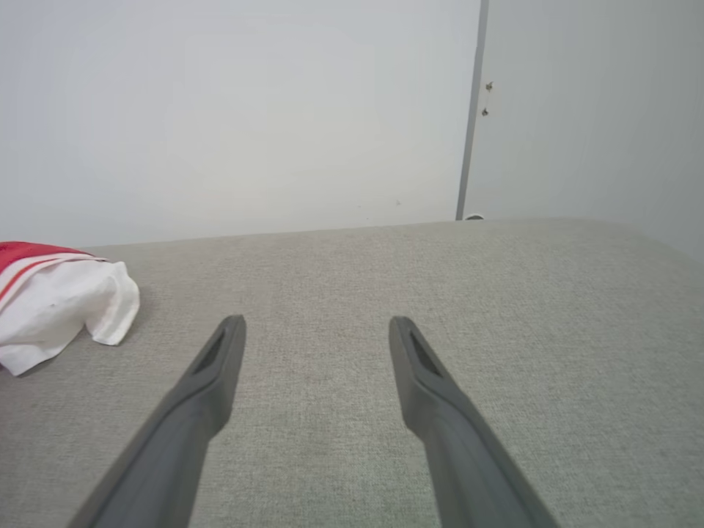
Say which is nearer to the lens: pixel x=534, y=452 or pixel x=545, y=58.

Pixel x=534, y=452.

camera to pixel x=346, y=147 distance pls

22.4 in.

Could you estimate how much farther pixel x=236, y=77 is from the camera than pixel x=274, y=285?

7.5 in.

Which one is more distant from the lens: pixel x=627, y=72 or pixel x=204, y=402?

Pixel x=627, y=72.

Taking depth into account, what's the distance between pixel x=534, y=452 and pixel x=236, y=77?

21.4 in.

